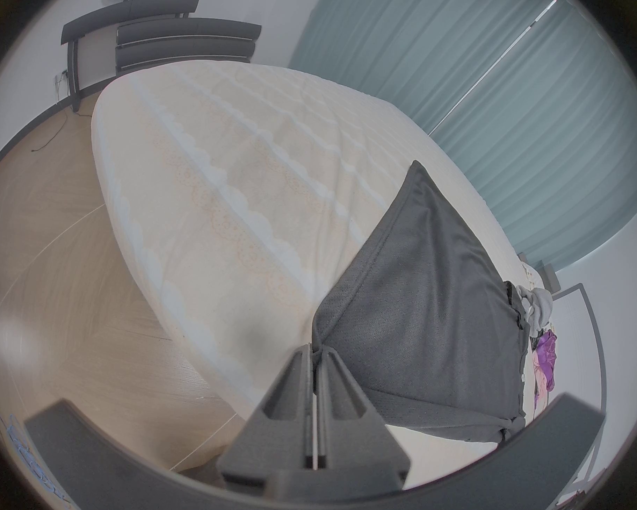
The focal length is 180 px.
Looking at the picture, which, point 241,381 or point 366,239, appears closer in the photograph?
point 241,381

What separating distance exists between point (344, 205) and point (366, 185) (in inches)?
2.51

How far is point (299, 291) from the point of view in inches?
4.71

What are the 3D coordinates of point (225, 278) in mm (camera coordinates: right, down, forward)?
(-57, 14, 103)

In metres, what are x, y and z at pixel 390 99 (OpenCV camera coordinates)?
(0.598, -1.278, 1.146)

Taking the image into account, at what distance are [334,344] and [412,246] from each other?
5.71 inches

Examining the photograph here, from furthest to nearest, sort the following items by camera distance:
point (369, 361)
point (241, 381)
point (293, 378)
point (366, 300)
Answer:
1. point (366, 300)
2. point (369, 361)
3. point (241, 381)
4. point (293, 378)

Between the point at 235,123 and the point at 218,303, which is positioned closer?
the point at 218,303

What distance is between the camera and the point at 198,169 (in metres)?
0.12

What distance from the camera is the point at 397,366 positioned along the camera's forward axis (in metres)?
0.12

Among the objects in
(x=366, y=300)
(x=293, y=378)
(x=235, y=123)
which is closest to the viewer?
(x=293, y=378)

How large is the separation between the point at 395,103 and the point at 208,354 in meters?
1.81

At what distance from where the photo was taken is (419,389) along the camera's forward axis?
0.395 ft

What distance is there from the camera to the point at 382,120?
472 millimetres

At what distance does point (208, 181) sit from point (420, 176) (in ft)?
1.21

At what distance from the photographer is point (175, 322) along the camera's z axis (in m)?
0.09

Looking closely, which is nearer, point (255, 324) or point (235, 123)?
point (255, 324)

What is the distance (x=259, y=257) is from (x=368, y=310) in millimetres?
88

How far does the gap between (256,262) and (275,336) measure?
0.05 meters

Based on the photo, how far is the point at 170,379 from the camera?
31.5 cm

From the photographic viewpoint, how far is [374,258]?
0.16 metres

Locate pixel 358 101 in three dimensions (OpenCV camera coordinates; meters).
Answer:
(0.135, -0.513, 0.488)

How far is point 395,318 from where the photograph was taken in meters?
0.14
